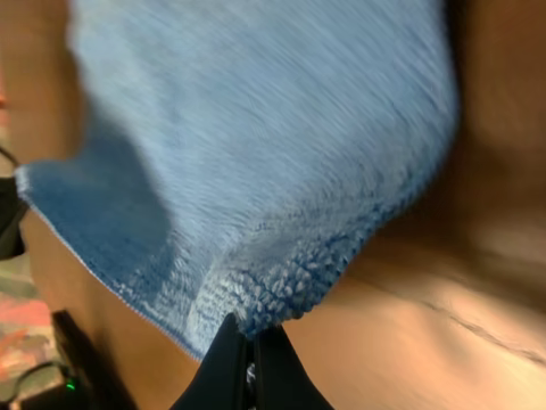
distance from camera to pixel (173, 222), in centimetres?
approx. 19.9 centimetres
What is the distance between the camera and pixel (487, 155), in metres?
approx. 0.089 metres
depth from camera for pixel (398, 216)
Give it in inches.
approx. 4.2 inches
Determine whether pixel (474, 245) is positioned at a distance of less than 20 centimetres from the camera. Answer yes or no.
yes
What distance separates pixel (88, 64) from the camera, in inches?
approx. 10.8 inches
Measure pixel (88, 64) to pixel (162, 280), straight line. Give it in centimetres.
approx. 19.7 centimetres
